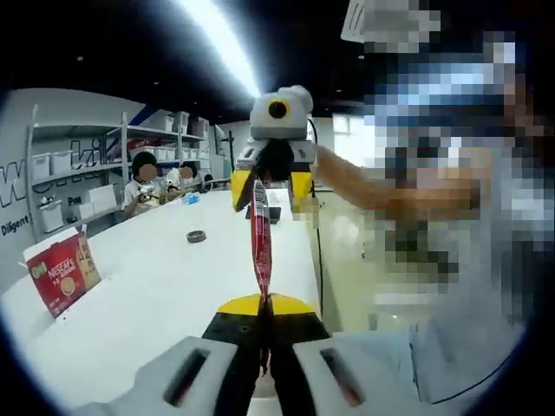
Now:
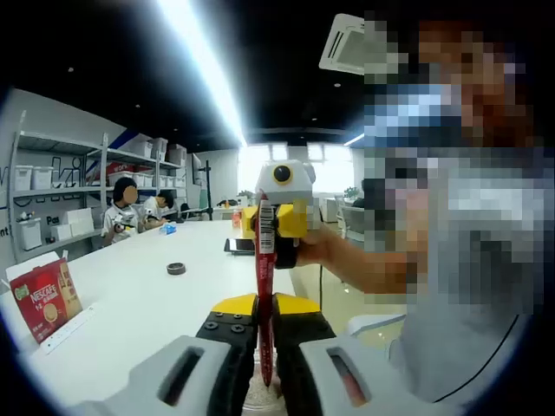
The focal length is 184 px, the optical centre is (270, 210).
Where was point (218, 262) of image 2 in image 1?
[240, 229]
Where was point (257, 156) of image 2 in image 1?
hidden
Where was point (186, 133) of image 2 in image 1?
[207, 106]
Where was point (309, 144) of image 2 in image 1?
[334, 116]
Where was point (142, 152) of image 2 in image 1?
[163, 126]
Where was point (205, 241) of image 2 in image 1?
[227, 209]
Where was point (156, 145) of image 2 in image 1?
[177, 118]
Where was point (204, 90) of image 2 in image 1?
[223, 63]
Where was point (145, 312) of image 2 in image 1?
[162, 280]
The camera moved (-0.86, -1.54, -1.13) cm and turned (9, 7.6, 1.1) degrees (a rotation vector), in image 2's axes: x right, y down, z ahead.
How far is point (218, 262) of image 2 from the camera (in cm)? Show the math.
In image 1: (240, 229)
Lens distortion: small
Without the rotation = (240, 229) rotated by (-9, -7.6, -1.1) degrees = (214, 261)
Parallax in x = 214 - 218 = -4 px, too small to triangulate
Depth: about 76.7 cm
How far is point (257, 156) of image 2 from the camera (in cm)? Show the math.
In image 1: hidden, so can't triangulate
Depth: about 497.3 cm
